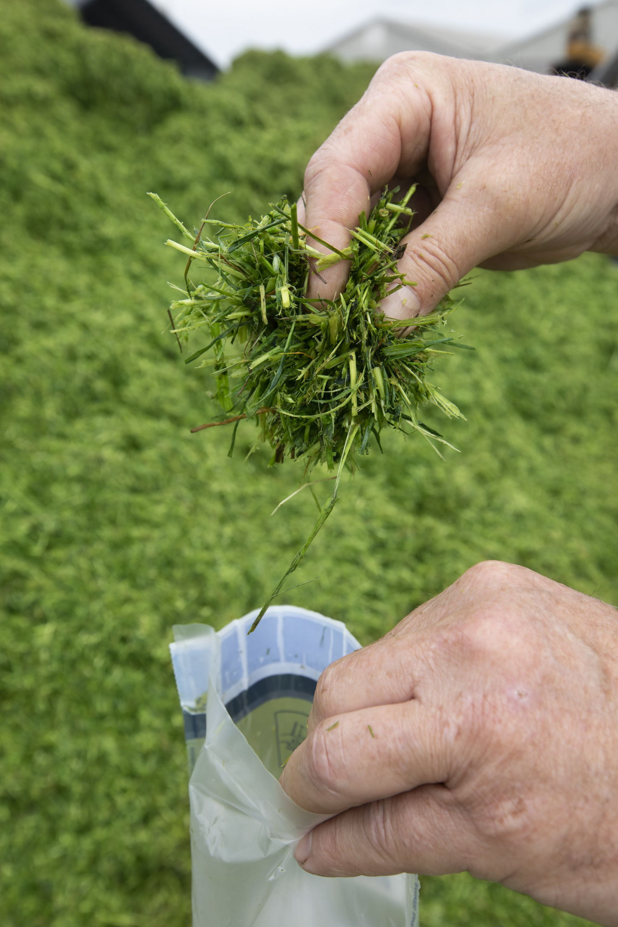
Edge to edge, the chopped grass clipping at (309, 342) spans 11.0 cm.
